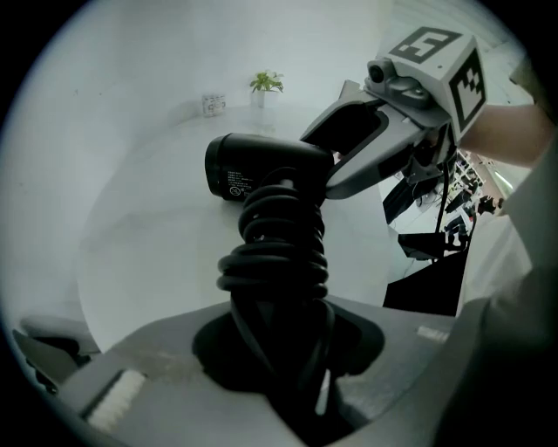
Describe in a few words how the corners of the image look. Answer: dark, with black vignetting
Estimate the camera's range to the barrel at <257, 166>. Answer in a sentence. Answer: It's about 119 millimeters away.
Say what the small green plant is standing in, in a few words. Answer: a small white pot
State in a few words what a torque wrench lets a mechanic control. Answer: how tightly a bolt is turned
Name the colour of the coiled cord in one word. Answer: black
